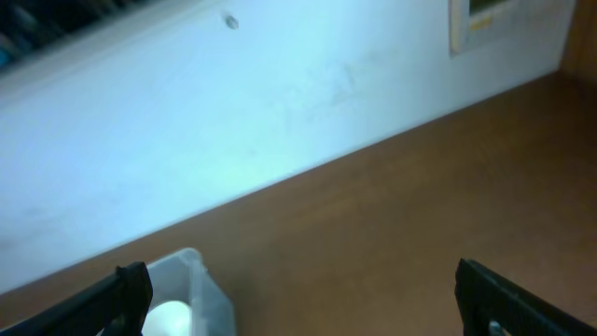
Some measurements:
Query: How far does the spot at pixel (448, 291) lie from the point of view of this shot?
Result: about 398 mm
Query: depth from camera for the spot at pixel (232, 159)
Result: about 609 mm
Query: I'd like to know the distance between the spot at pixel (534, 127) and the spot at pixel (149, 14).
Result: about 653 mm
Query: Is the spot at pixel (566, 293) further back in the scene than the spot at pixel (20, 223)?
Result: nope
Query: Estimate depth: the spot at pixel (149, 14).
Result: about 426 mm
